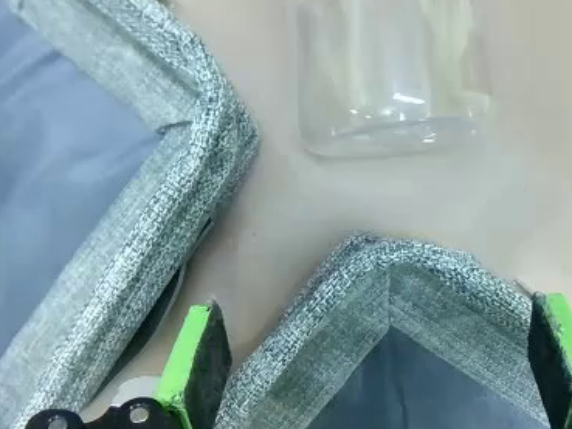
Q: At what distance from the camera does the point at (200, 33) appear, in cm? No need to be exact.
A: Maybe 26 cm.
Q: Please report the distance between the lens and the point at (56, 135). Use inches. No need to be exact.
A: Depth: 10 in.
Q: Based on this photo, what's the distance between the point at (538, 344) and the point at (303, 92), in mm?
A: About 175 mm, straight-line.
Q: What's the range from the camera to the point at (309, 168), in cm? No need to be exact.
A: 26 cm, roughly.
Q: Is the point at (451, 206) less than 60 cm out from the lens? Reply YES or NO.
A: YES.
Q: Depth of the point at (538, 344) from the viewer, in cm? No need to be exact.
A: Looks like 12 cm.
